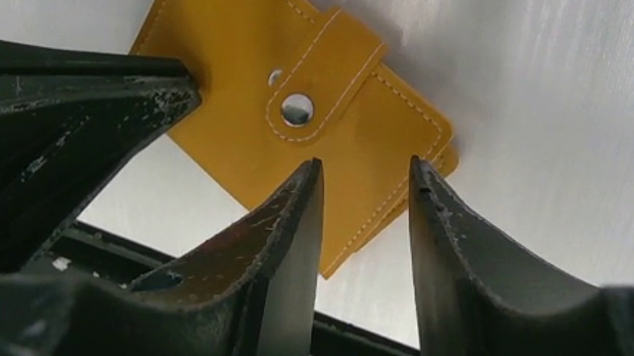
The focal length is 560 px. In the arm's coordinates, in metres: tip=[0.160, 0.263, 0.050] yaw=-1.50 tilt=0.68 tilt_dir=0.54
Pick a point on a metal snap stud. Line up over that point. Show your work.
Metal snap stud: pixel (299, 105)
Spot straight below the gripper: (396, 139)
Offset right in the image ~ -0.031 m
Offset up in the image ~ 0.009 m
Image right, in the arm's axes = (cos(yaw), sin(yaw)) = (cos(-1.50), sin(-1.50)) = (0.071, -0.997)
Image up, in the arm's axes = (-sin(yaw), cos(yaw)) = (0.997, 0.071)
Move = offset right * image right + offset up * image up = -0.031 * (0.071, -0.997) + 0.009 * (0.997, 0.071) = (0.007, 0.032) m
New position = tip + move = (0.160, 0.263) + (0.007, 0.032) = (0.167, 0.295) m
Distance to move = sqrt(0.007**2 + 0.032**2) = 0.033 m
Lined up before moving (within 0.02 m)? 0.033 >= 0.02, so no
